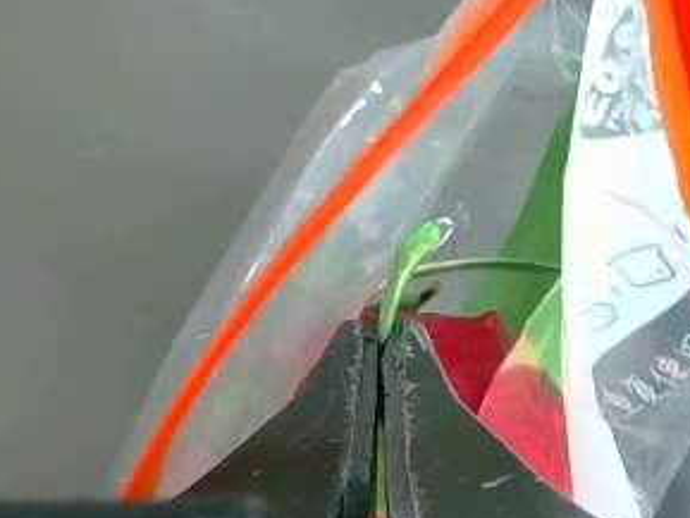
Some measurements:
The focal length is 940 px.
What's the z-distance of pixel (185, 182) from the camera? Answer in cm.
Answer:
40.7
For this image, determine the depth of pixel (46, 46). Answer in cm.
Answer:
41.8
Find how much deeper pixel (273, 165) is than pixel (3, 373) in this image. Answer in cm.
Answer:
7.2
Could you estimate how far pixel (134, 459) is from the camera? Answer in cm.
Answer:
34.4
Give an estimate of the distance between pixel (134, 459) and pixel (185, 182). Answer in cm.
Answer:
12.3
How much distance separates the camera from pixel (48, 476)? Answer in cm.
Answer:
34.0
